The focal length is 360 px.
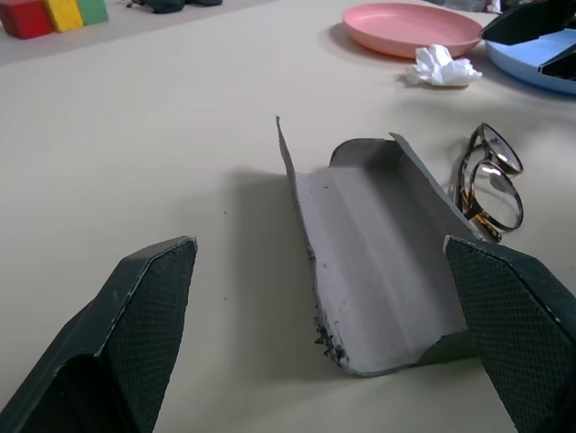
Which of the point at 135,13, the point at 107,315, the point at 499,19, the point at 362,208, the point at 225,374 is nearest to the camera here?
the point at 107,315

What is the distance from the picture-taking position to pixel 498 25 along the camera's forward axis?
0.952 ft

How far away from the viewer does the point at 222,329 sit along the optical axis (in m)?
0.17

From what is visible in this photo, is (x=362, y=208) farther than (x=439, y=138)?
No

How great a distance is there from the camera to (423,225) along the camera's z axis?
0.728 feet

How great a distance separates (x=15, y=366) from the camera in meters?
0.15

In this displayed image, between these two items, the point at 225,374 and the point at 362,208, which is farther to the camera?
the point at 362,208

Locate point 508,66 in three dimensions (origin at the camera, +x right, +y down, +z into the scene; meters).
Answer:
(0.256, -0.174, 0.413)

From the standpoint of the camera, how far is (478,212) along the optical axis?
0.756ft

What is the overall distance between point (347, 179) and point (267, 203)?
6.0 centimetres

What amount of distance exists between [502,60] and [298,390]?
44.9 cm

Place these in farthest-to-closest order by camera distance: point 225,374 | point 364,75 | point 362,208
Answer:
point 364,75 → point 362,208 → point 225,374

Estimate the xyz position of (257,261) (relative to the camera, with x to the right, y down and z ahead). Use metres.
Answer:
(-0.017, 0.025, 0.200)

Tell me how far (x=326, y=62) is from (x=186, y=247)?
395 millimetres

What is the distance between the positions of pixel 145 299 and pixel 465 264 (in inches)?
3.03

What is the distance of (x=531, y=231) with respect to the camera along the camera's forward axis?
23.1 cm

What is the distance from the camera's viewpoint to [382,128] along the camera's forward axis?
1.045 ft

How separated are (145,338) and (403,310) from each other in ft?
0.47

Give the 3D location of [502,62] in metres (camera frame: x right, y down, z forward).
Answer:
(0.253, -0.182, 0.422)

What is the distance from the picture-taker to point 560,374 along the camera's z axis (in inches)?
2.37

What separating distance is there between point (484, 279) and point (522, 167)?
249mm

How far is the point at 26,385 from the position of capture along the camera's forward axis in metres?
0.05

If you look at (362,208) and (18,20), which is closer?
(362,208)
